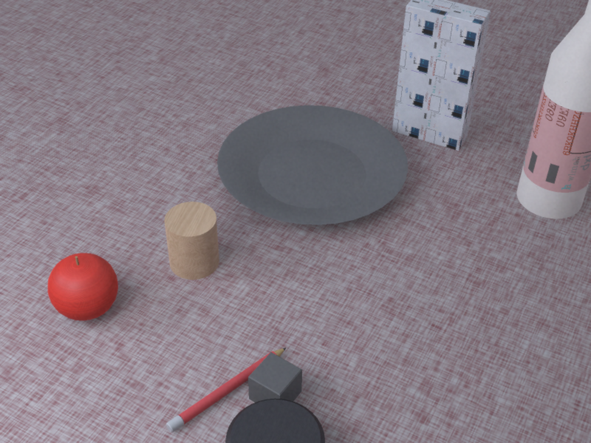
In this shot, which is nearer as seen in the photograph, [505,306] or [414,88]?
[505,306]

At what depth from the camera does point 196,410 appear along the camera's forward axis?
77.2 cm

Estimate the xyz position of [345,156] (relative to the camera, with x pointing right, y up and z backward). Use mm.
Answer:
(62, 80, -1055)

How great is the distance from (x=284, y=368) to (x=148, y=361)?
0.141 metres

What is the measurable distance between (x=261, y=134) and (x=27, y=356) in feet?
1.337

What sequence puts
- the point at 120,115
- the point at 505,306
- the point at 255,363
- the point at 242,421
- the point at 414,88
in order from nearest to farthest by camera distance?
the point at 242,421
the point at 255,363
the point at 505,306
the point at 414,88
the point at 120,115

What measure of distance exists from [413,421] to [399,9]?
766 millimetres

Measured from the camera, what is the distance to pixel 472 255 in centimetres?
93.7

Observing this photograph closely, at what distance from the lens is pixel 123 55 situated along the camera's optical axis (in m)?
1.228

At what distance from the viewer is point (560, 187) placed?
0.951m

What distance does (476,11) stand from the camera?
97.2 centimetres

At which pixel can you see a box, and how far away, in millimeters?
[439,70], 1013 millimeters

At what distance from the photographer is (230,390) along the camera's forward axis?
793mm

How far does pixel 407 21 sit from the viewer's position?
3.255ft

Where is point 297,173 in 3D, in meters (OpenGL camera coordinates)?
(0.002, 0.059, -1.031)

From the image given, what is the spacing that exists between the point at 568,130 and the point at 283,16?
1.848 feet

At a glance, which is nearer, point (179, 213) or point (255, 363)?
point (255, 363)

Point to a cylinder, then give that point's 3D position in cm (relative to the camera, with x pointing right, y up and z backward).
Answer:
[192,240], at (-10.5, -1.9, -86.5)

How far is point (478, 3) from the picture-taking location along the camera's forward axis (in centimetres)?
135.6
